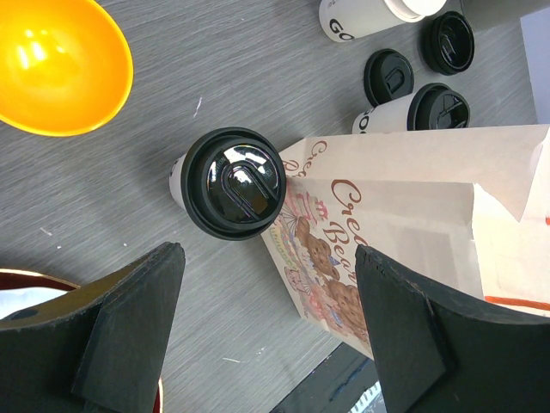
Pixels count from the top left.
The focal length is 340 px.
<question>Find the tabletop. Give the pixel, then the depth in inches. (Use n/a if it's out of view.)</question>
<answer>column 258, row 95, 15 in</answer>
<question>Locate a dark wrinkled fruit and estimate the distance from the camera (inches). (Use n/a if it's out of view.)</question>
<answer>n/a</answer>
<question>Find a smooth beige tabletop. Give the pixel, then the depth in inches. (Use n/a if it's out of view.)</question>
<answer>n/a</answer>
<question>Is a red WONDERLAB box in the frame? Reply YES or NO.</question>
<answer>NO.</answer>
